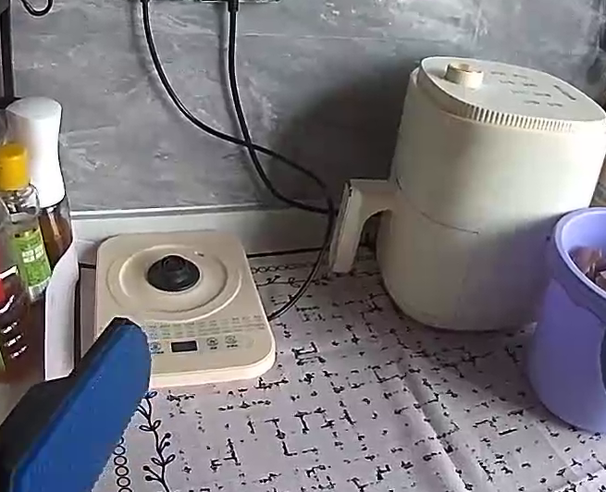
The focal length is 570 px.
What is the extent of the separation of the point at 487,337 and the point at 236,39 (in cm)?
42.4

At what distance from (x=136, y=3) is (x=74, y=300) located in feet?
1.044

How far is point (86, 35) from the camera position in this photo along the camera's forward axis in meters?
0.528

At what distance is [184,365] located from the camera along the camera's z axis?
500mm

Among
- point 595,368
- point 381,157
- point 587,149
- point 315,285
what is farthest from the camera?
point 381,157

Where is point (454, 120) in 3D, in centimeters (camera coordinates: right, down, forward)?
(13.5, -11.1, 48.6)

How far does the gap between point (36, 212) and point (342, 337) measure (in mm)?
336

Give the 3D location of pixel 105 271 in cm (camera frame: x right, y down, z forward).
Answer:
(-21.5, 3.2, 59.6)

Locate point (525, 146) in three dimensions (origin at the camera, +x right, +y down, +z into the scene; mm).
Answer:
(197, -86, 475)

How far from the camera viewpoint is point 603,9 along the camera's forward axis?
2.221ft

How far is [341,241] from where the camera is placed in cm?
62.5

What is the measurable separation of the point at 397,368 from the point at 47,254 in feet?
1.241

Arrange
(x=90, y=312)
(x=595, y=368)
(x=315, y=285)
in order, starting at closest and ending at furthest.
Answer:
1. (x=595, y=368)
2. (x=90, y=312)
3. (x=315, y=285)

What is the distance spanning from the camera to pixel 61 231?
0.574 metres

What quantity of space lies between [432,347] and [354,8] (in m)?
0.381

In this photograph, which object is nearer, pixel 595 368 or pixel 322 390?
pixel 595 368

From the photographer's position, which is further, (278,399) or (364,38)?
(364,38)

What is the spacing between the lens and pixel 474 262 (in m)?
0.544

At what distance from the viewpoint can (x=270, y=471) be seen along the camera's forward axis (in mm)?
447

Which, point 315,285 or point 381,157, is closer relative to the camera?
point 315,285

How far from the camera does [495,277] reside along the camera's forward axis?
55.3cm

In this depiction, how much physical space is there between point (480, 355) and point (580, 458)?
16.1 cm

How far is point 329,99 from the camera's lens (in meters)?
0.648
